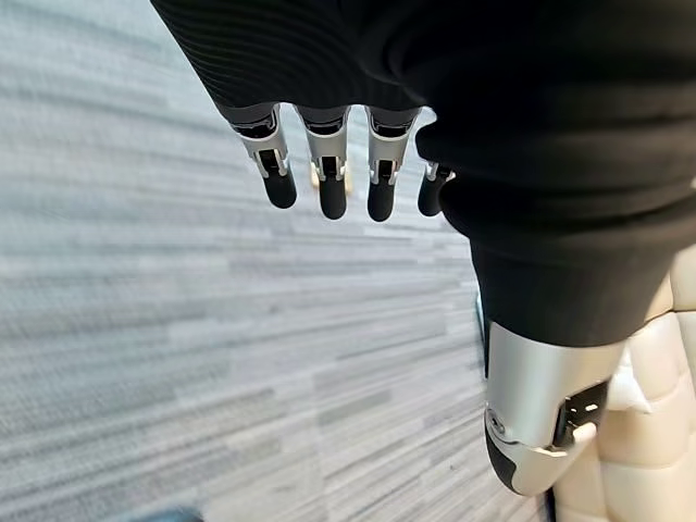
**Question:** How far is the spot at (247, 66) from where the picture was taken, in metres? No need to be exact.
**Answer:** 0.08 meters.

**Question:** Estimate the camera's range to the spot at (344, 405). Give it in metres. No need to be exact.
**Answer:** 0.77 meters.

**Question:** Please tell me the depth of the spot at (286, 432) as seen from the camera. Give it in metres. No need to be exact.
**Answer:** 0.67 meters.

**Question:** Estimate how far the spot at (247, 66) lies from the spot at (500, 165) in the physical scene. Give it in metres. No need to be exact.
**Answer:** 0.06 meters.

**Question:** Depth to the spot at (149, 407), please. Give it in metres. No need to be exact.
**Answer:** 0.53 meters.

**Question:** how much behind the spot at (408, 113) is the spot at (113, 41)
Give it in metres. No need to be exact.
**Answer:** 0.45 meters.

